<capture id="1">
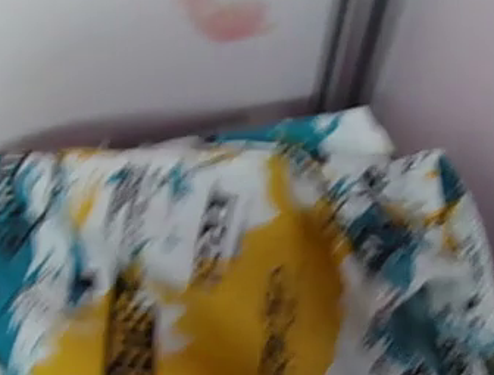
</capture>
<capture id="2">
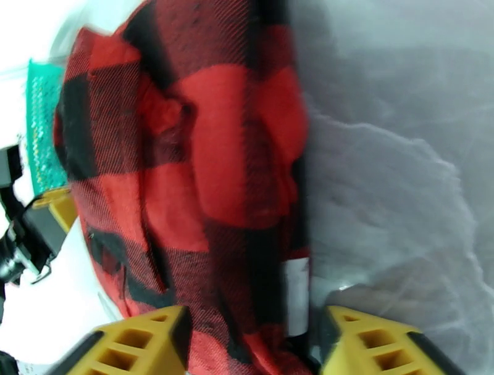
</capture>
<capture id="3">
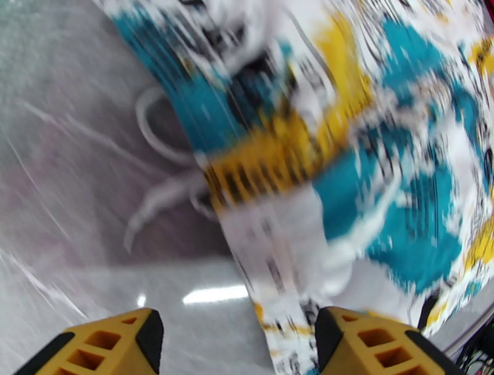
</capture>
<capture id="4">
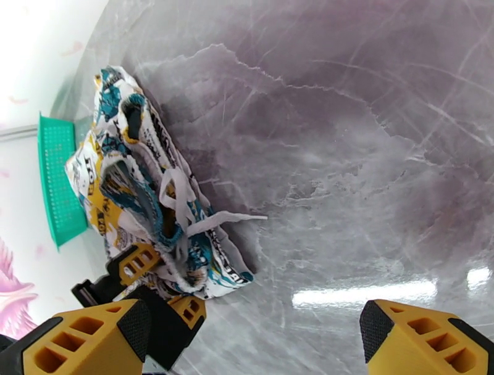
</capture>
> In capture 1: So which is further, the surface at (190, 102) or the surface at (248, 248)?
the surface at (190, 102)
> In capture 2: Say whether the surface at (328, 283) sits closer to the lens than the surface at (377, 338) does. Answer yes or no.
no
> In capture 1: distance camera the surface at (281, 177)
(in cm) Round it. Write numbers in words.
twenty-six centimetres
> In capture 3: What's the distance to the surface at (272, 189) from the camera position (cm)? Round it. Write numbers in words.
eleven centimetres
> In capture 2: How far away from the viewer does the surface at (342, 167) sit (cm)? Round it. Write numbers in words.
eight centimetres
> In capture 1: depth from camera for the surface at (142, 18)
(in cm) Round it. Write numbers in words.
thirty-four centimetres
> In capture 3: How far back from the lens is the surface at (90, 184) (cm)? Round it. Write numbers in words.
twelve centimetres
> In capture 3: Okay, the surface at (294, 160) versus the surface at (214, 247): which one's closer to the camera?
the surface at (294, 160)
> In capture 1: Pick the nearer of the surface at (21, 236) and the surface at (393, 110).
the surface at (21, 236)
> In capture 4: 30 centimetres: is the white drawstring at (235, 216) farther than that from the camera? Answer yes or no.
no
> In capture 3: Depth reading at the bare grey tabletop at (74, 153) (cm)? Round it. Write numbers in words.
eleven centimetres
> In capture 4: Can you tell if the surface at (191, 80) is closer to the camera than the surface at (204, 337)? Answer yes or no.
yes
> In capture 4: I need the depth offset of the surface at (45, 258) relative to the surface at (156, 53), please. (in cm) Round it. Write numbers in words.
thirty-seven centimetres
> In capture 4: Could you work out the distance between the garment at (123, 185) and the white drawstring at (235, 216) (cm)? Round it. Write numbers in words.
ten centimetres
